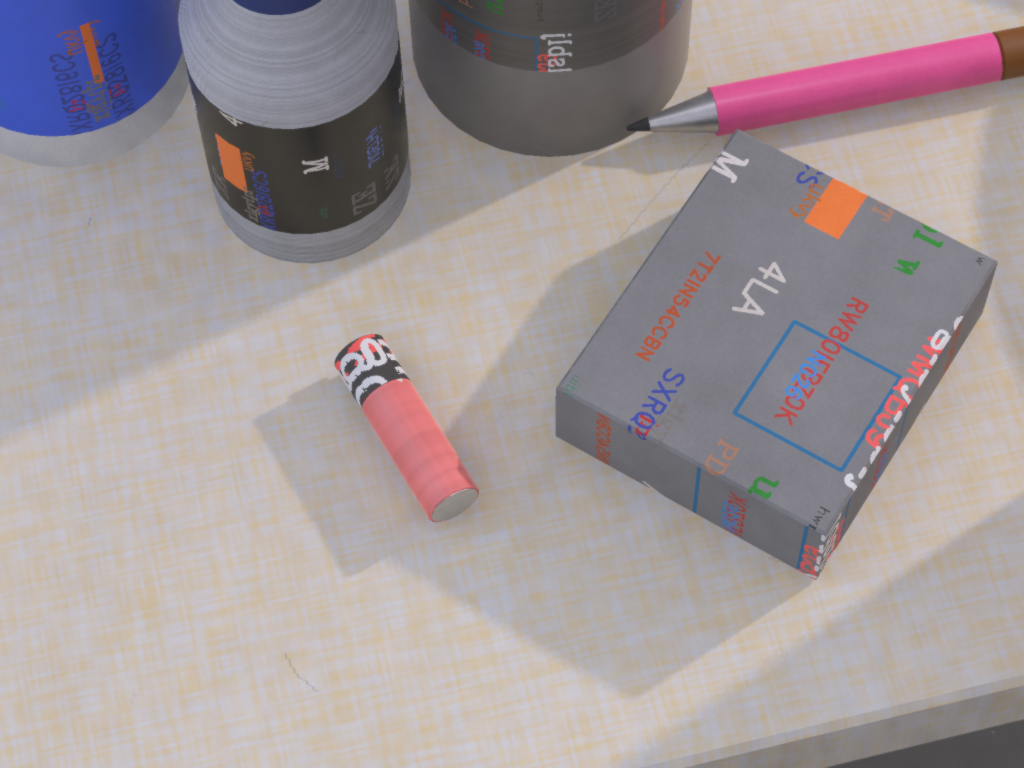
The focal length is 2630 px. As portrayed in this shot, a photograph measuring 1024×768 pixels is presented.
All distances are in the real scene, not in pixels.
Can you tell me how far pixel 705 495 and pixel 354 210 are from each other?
117 millimetres

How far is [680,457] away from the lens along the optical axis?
632mm

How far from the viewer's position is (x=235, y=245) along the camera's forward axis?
0.692 m

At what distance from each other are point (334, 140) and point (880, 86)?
0.154m

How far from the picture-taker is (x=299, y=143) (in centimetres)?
63.8

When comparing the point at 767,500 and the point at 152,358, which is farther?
the point at 152,358

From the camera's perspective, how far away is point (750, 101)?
0.695 metres

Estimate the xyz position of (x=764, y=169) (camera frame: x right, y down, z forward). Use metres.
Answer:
(0.064, -0.054, 0.668)

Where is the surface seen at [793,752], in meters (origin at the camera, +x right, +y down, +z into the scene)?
(0.068, 0.089, 0.635)

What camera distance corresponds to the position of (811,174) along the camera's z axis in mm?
667

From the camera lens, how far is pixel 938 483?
0.657m

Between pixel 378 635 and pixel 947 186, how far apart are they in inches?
7.67

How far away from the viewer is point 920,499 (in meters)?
0.655

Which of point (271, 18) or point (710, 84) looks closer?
point (271, 18)

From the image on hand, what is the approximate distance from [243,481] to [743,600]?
128 millimetres

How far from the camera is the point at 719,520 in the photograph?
64.8 centimetres
